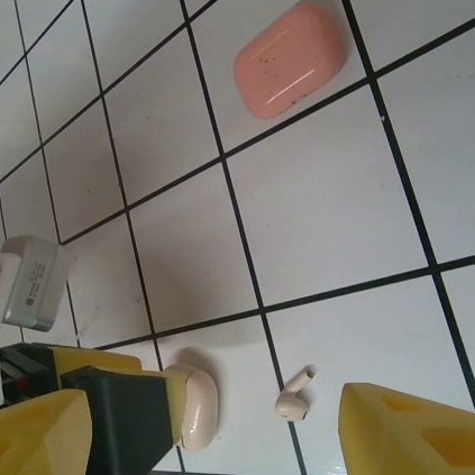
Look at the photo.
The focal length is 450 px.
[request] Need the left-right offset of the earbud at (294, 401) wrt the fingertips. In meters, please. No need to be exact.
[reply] right 0.05 m
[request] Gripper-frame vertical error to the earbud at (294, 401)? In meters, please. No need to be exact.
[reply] down 0.12 m
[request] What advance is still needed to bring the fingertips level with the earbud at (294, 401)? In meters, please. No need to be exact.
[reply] 0.12 m
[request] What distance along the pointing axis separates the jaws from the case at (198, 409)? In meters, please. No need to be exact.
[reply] 0.14 m
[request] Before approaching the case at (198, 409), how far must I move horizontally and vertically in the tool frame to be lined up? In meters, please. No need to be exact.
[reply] left 0.01 m, down 0.15 m
